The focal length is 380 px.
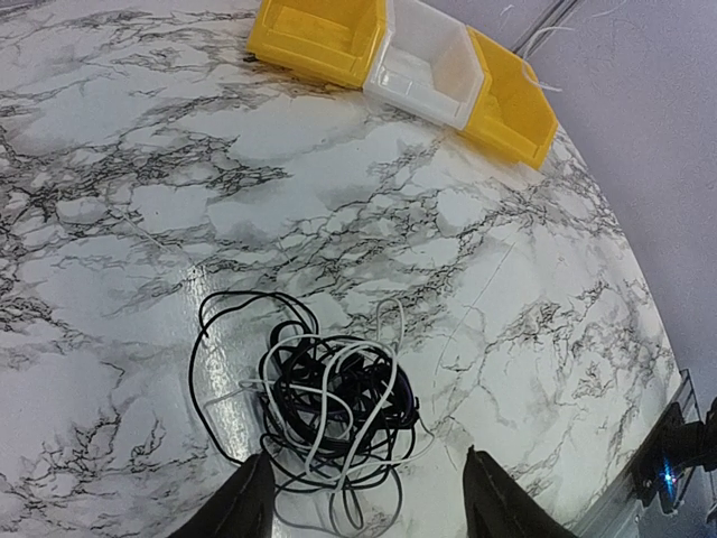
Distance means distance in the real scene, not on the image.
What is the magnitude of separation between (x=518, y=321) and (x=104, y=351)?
0.336 metres

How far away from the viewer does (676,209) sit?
490 millimetres

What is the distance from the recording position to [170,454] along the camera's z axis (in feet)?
0.592

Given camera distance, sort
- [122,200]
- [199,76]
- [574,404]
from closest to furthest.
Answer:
[122,200] → [199,76] → [574,404]

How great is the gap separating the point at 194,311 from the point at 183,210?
7.5 cm

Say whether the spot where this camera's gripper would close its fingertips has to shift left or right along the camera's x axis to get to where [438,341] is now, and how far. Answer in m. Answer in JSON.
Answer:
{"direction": "right", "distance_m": 0.056}

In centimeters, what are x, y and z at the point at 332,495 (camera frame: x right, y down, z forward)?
(-2.1, 13.7, 20.9)

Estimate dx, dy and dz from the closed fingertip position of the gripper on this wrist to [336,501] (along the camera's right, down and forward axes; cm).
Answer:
(-1.9, 8.8, 11.5)

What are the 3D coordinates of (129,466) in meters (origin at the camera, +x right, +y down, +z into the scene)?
(-0.134, 0.108, 0.167)

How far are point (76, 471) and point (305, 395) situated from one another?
146 mm

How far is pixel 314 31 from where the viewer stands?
394mm

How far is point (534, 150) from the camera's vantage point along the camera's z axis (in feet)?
1.359

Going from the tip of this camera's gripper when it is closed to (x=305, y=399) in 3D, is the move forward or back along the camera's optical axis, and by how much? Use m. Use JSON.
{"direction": "forward", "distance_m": 0.092}

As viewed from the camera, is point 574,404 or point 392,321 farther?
point 574,404

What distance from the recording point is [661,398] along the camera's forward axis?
1.364 ft

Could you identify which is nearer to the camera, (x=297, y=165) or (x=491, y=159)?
(x=297, y=165)

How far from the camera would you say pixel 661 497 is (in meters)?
0.341

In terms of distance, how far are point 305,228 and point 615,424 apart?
0.397 meters

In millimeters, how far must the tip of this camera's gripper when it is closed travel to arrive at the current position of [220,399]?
145

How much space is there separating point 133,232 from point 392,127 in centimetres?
27.1

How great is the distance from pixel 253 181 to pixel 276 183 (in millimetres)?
18

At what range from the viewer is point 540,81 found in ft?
2.207

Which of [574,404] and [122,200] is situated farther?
[574,404]

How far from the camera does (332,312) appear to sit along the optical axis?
261mm

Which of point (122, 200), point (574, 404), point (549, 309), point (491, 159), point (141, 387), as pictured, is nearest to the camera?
point (141, 387)

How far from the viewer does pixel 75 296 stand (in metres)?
0.188

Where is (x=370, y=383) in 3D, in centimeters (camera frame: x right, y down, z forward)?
(0.2, 5.9, 20.3)
